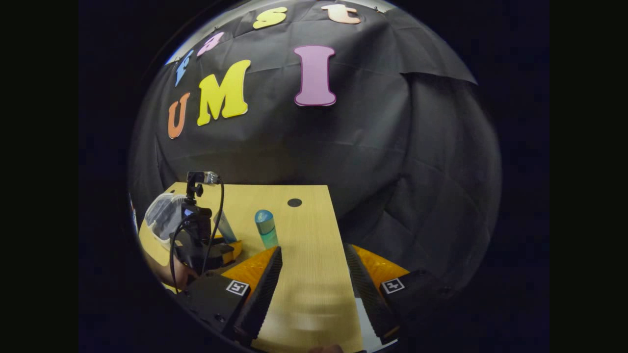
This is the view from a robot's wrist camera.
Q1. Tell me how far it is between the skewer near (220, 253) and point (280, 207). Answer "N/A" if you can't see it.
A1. N/A

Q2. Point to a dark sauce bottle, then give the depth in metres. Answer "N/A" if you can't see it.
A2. N/A

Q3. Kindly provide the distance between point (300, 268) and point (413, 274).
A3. 0.313 m

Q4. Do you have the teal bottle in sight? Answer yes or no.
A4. Yes

